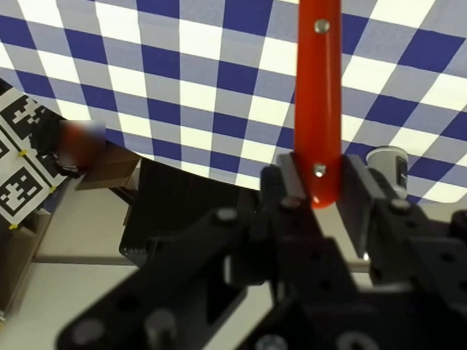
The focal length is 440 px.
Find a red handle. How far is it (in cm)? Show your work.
Position in the image: (317, 83)
Endpoints: (296, 86), (340, 86)
Size in the image = 340 − 296 = 44 px
True size ≈ 1.6 cm
Depth = focal length × true size ÷ size in the image = 440 × 1.6 ÷ 44 = 16.0 cm
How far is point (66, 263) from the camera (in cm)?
227.5
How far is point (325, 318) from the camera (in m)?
0.08
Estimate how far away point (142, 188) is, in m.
1.55
